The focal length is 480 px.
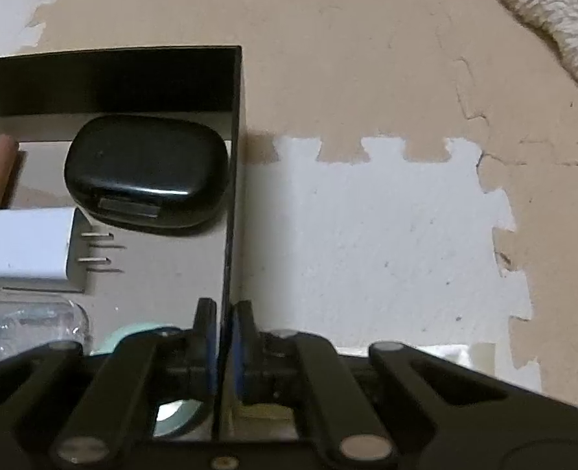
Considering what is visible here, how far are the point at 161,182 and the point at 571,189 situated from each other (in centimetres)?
23.2

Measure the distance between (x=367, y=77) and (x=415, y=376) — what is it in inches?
9.17

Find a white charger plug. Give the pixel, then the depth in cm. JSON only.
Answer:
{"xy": [35, 243], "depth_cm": 19.7}

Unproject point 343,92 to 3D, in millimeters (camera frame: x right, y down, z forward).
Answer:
(33, -82, 273)

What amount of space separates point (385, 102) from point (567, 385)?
0.615ft

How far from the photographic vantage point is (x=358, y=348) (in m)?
0.213

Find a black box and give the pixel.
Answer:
(234, 142)

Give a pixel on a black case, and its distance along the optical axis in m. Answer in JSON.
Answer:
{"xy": [146, 172], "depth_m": 0.207}

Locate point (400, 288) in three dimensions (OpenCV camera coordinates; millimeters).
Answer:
(54, 26, 226)

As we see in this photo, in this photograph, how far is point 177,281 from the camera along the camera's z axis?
22.0cm

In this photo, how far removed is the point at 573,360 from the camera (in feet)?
0.697

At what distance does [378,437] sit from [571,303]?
0.708 ft

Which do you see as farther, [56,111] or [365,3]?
[365,3]

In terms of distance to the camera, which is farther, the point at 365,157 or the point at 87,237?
the point at 365,157

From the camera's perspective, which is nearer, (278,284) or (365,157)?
(278,284)

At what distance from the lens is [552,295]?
227 millimetres

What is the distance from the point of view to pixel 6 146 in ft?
0.745

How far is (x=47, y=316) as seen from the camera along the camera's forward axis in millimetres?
203

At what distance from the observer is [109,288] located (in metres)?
0.216

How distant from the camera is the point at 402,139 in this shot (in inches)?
10.26

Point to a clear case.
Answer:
(17, 325)
